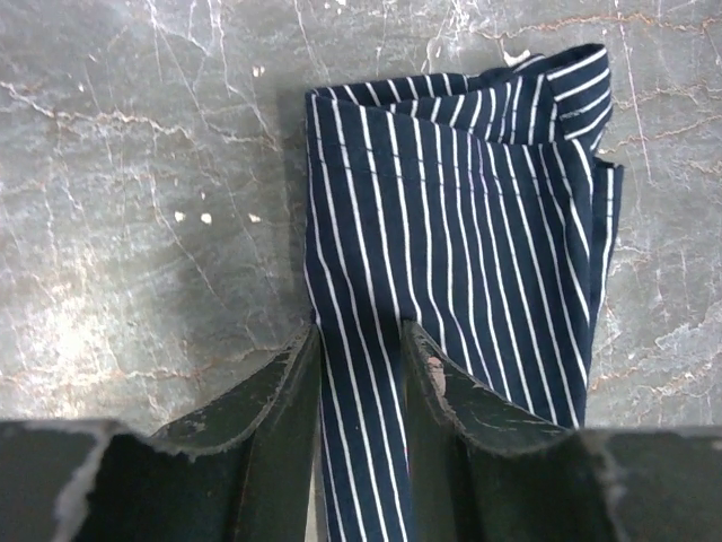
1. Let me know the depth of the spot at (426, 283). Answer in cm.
About 14.4 cm.
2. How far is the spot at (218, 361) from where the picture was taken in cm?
About 14.4 cm.
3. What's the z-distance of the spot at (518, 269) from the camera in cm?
About 15.7 cm.
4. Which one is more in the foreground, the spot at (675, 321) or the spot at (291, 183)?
The spot at (291, 183).
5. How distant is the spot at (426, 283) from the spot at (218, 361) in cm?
About 6.6 cm.
